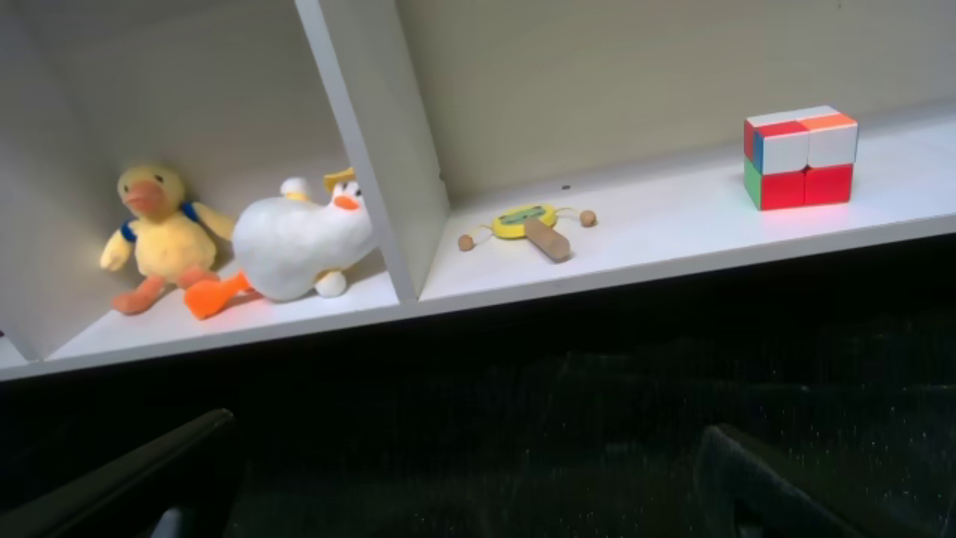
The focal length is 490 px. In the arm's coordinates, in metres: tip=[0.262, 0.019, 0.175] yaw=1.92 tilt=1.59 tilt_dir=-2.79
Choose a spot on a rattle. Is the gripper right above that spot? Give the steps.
Rattle: pixel (532, 226)
Where the gripper would land: below the image
Gap right in the image: about 0.020 m
Gap up in the image: about 0.267 m
Image right, in the arm's axes = (cos(yaw), sin(yaw)) = (cos(1.92), sin(1.92)) = (-0.342, 0.940)
Image up, in the arm's axes = (-sin(yaw), cos(yaw)) = (-0.940, -0.342)
Move = gap right * image right + gap up * image up = 0.020 * (-0.342, 0.940) + 0.267 * (-0.940, -0.342) = (-0.258, -0.073) m
Goal = tip + move = (0.262, 0.019) + (-0.258, -0.073) = (0.004, -0.054) m
Distance to move = sqrt((-0.258)^2 + (-0.073)^2) = 0.268 m
Lined up (within 0.02 m)? 0.268 >= 0.02, so no
